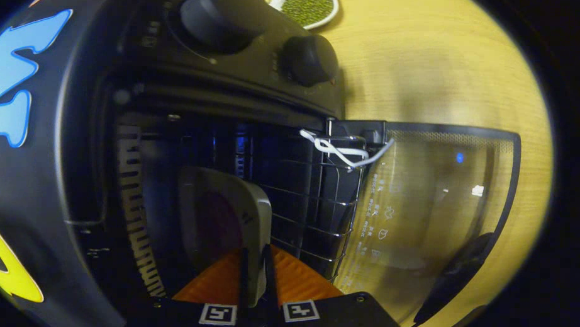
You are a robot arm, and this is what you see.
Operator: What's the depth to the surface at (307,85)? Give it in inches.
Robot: 4.6in.
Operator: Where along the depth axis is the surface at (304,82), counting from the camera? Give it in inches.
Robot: 4.4in.
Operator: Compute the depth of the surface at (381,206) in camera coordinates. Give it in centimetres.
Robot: 15.6cm.
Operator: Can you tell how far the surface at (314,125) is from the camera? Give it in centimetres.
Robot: 14.2cm.
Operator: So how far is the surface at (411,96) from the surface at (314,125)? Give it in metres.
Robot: 0.097m.
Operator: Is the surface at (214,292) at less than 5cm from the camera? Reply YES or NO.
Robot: NO.
